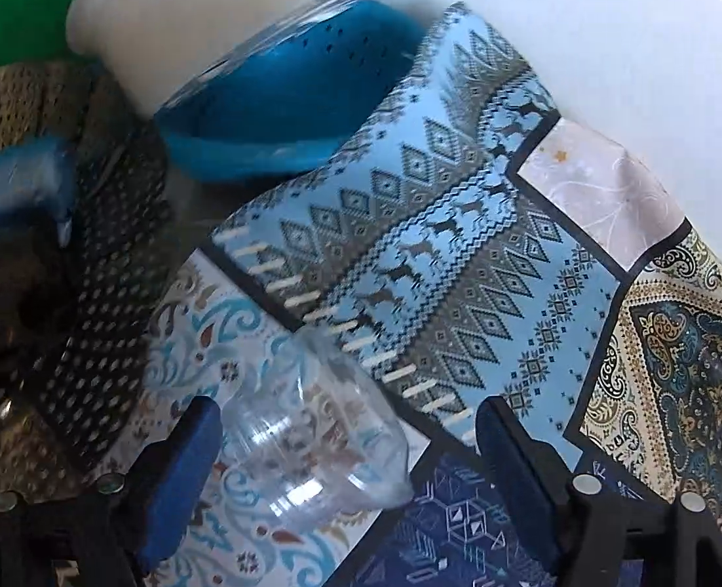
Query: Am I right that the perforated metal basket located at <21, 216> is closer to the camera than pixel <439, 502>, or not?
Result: yep
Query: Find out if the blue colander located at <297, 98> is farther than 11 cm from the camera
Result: yep
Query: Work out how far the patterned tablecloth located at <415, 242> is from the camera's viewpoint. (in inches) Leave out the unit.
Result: 7.1
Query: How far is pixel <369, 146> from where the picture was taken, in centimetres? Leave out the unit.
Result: 13.3
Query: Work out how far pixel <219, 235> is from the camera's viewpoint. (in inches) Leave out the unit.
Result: 6.0
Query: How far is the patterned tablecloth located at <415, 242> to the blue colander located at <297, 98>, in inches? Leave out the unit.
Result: 4.5
